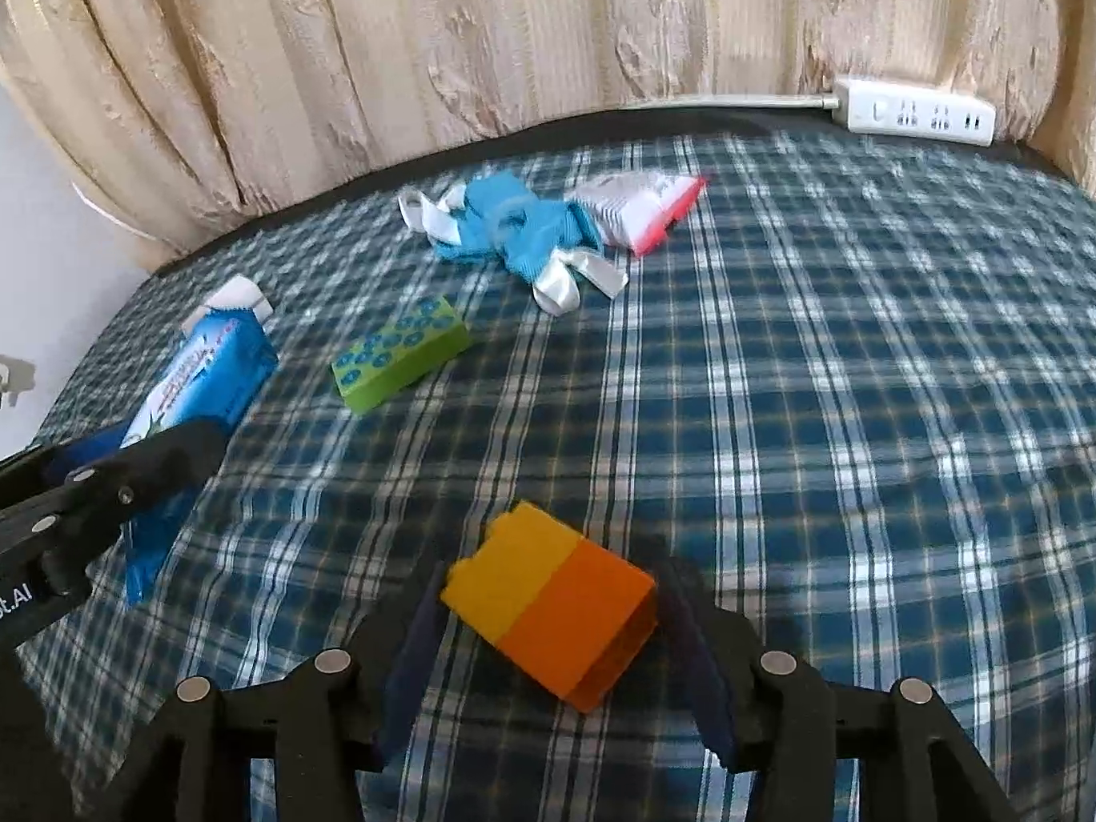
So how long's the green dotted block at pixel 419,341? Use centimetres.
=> approx. 5.9 cm
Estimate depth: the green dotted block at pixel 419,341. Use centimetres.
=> approx. 19.8 cm
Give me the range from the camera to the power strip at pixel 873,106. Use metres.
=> approx. 0.278 m
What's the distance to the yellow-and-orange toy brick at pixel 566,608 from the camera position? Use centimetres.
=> approx. 9.6 cm
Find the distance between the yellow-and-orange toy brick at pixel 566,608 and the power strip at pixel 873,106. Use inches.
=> approx. 17.7 in
